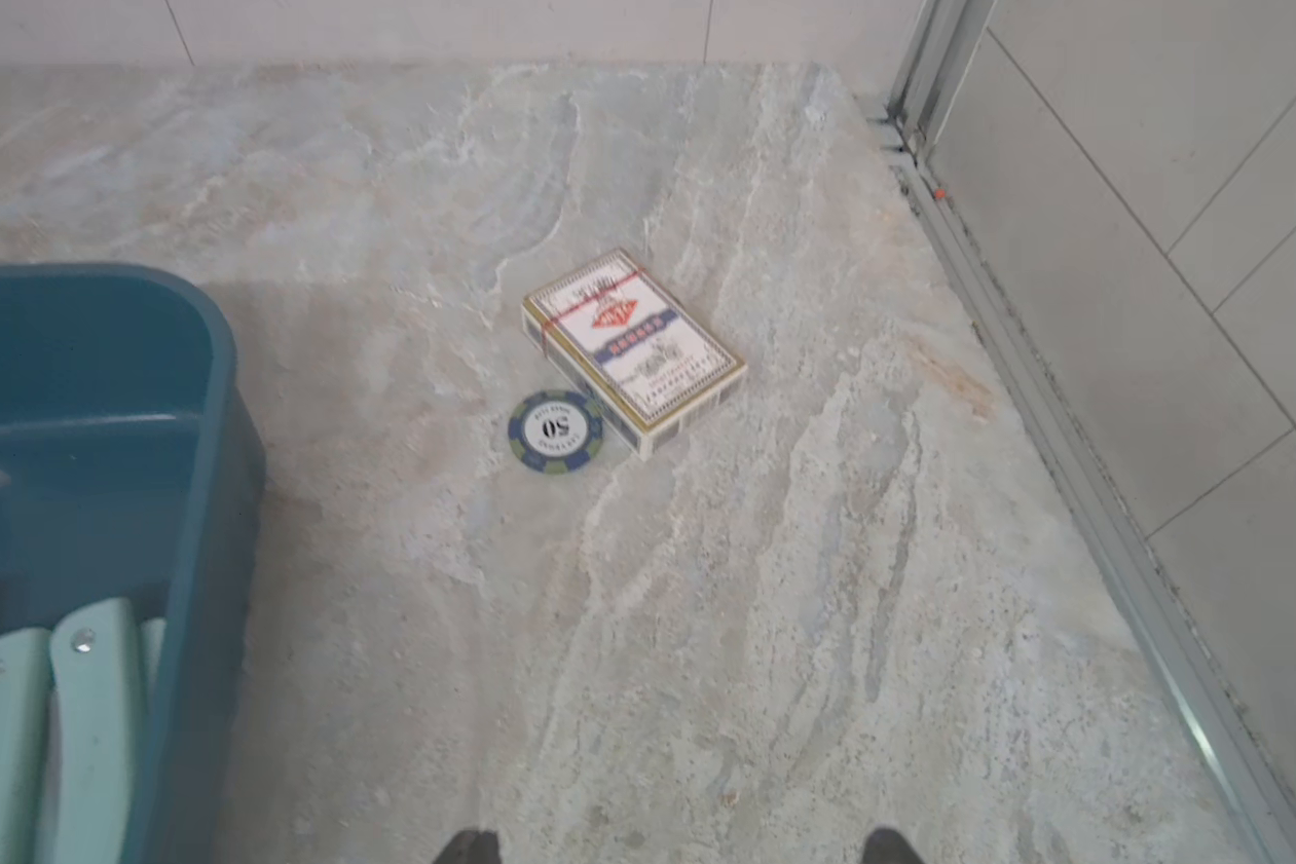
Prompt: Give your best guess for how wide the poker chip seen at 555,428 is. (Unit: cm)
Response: 4.1 centimeters.

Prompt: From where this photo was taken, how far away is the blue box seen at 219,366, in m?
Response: 0.221 meters.

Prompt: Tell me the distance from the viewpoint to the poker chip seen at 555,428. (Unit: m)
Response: 0.296 meters.

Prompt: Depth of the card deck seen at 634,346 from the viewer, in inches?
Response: 12.0 inches.

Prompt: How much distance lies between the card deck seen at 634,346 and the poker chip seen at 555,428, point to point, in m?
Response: 0.048 meters.

